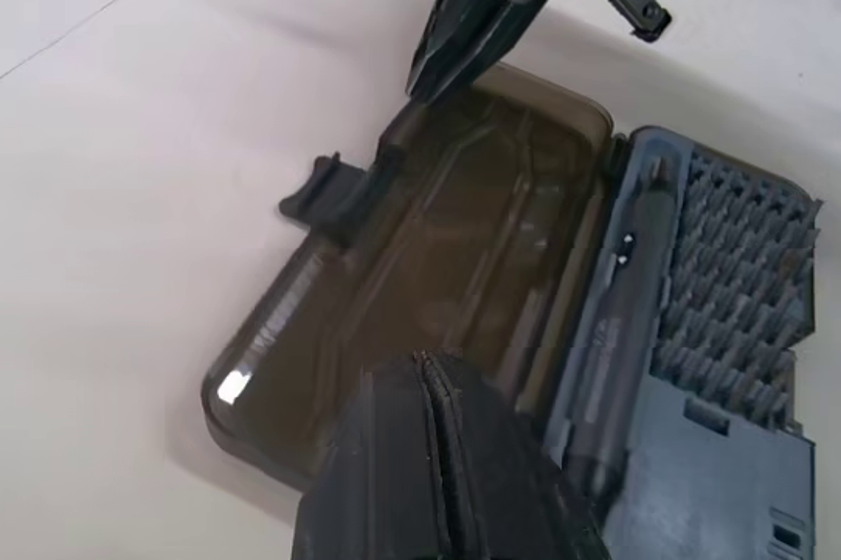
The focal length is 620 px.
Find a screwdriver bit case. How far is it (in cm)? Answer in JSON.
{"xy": [484, 238], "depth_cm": 22.7}
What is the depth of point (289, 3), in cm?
29.8
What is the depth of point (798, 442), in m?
0.193
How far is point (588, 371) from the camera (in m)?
0.188
